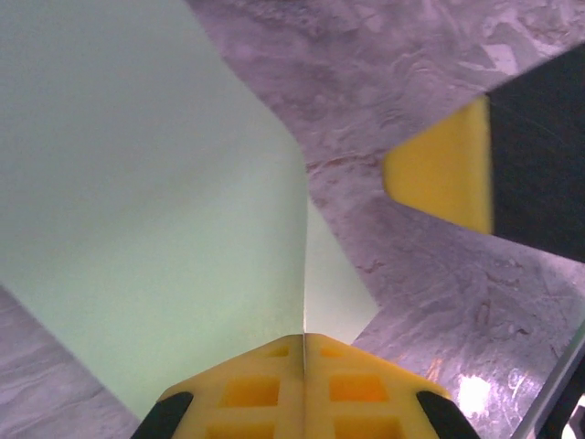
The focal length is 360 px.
Operator: Report the depth value at point (255, 271).
Robot: about 138 mm
Operator: Report the depth value at point (42, 313).
Robot: about 104 mm
Operator: Report the depth value at point (69, 91).
Robot: about 110 mm
